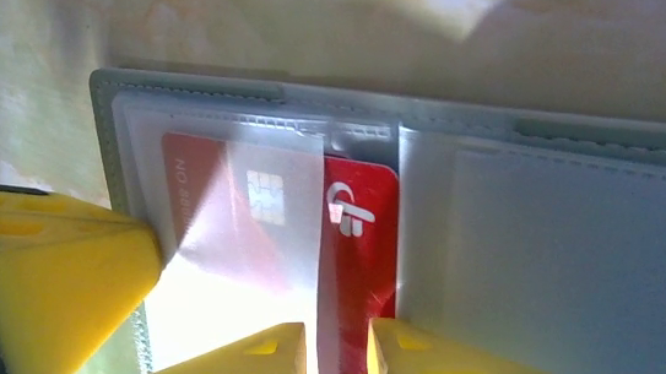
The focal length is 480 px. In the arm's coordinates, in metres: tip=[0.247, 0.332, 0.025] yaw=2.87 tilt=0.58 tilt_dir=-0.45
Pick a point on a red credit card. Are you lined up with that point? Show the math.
Red credit card: at (357, 271)
Spot straight below the gripper: (353, 326)
Gap right in the picture ≈ 0.001 m
Gap up in the picture ≈ 0.014 m
Picture right, in the arm's axes = (cos(yaw), sin(yaw)) = (cos(2.87), sin(2.87)) = (-0.963, 0.268)
Picture up, in the arm's axes = (-sin(yaw), cos(yaw)) = (-0.268, -0.963)
Move = gap right × picture right + gap up × picture up = 0.001 × (-0.963, 0.268) + 0.014 × (-0.268, -0.963) = (-0.005, -0.013) m
Goal = tip + move = (0.247, 0.332) + (-0.005, -0.013) = (0.242, 0.319) m
Length of the move = √((-0.005)² + (-0.013)²) = 0.014 m
Lined up (within 0.02 m)? 0.014 < 0.02, so yes
